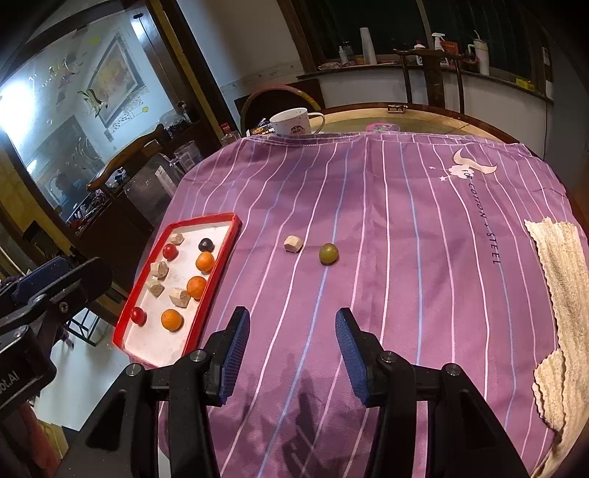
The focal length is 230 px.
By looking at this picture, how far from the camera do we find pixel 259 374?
23.5cm

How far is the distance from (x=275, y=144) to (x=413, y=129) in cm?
37.9

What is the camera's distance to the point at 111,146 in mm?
949

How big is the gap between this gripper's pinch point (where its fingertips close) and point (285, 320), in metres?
0.150

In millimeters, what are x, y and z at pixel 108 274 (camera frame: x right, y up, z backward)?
(-97, -11, -90)

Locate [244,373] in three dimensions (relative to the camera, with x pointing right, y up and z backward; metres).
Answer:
(-0.056, -0.143, -0.240)

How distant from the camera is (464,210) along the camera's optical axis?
0.270 meters

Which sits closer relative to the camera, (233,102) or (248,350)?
(248,350)

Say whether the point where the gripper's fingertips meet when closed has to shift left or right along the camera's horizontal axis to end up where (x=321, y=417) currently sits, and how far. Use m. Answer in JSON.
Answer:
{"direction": "right", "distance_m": 0.030}

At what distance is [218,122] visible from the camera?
160.0cm

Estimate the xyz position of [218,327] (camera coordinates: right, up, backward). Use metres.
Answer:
(-0.100, -0.102, -0.289)

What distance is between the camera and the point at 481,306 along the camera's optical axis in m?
0.192

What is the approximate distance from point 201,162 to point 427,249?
545 mm

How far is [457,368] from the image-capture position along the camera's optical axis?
6.0cm

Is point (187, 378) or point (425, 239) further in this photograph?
point (425, 239)

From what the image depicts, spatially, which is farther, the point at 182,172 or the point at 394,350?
the point at 182,172

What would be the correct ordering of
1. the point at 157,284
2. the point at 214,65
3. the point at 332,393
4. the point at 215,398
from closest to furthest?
the point at 215,398 < the point at 332,393 < the point at 157,284 < the point at 214,65

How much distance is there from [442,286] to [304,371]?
190 mm

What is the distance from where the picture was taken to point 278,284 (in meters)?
0.309

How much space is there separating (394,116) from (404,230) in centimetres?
60.6

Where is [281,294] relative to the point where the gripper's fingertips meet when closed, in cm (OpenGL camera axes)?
(-1.3, -1.8, -16.8)

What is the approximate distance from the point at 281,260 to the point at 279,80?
5.602 ft

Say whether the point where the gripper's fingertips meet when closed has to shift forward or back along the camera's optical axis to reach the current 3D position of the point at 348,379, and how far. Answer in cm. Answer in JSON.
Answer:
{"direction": "forward", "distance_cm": 7.2}

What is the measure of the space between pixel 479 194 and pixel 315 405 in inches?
16.12

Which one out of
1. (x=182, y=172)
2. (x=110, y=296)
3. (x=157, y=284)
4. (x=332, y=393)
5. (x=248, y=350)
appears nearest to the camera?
(x=332, y=393)

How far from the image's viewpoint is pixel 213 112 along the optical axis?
1.527 m

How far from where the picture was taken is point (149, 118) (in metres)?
1.125
